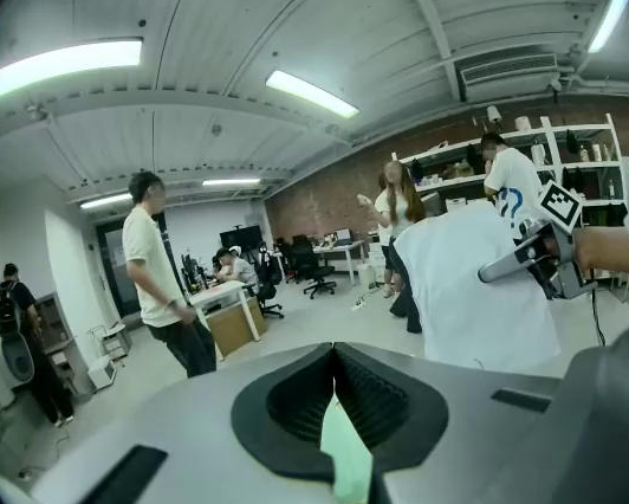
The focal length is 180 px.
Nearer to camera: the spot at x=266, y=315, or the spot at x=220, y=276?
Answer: The spot at x=220, y=276 is closer to the camera.
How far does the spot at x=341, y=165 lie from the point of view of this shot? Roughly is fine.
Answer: It's about 3.5 metres away.
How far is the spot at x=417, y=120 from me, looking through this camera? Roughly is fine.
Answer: Depth: 2.3 metres.
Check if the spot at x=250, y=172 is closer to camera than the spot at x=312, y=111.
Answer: No
